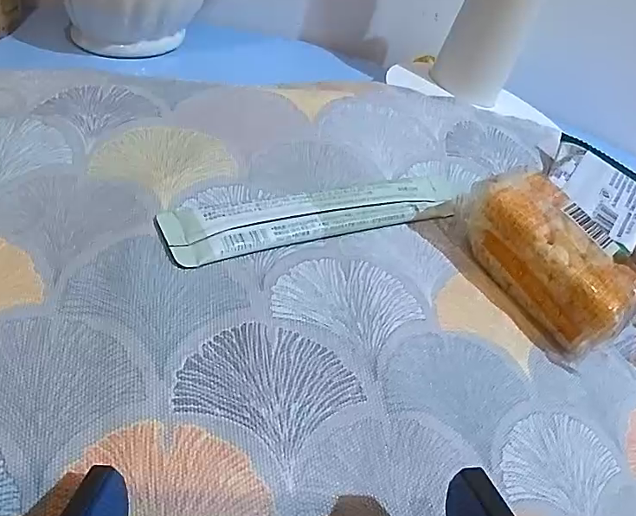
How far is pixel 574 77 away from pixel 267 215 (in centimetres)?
35.2

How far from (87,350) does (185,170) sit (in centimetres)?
8.9

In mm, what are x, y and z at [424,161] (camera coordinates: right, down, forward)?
(51, -48, 253)

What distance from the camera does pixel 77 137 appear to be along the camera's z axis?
197 millimetres

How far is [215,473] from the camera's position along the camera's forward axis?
0.123 metres

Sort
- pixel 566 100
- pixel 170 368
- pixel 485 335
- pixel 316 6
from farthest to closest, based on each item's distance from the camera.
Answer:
1. pixel 566 100
2. pixel 316 6
3. pixel 485 335
4. pixel 170 368

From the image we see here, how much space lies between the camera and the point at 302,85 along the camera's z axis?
0.925 feet

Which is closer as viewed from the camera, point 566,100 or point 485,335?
point 485,335

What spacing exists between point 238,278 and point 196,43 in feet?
0.748

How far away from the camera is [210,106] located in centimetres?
23.5

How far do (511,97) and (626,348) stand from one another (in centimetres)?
23.2

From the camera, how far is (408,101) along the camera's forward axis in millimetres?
281

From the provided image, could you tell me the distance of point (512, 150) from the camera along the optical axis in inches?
10.82

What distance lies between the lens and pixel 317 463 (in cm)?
13.3

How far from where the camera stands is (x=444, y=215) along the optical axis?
0.772 ft

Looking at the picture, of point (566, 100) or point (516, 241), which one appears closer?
point (516, 241)

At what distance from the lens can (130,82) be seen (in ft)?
0.779

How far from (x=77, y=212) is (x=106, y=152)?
3.6 centimetres

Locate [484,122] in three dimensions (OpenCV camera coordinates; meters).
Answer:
(0.093, -0.078, 0.284)

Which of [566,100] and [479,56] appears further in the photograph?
[566,100]

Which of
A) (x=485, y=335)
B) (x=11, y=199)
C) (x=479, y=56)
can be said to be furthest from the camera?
(x=479, y=56)

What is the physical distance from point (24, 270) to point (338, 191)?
0.126m

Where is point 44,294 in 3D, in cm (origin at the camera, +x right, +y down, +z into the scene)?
(-8.1, 0.9, 14.4)
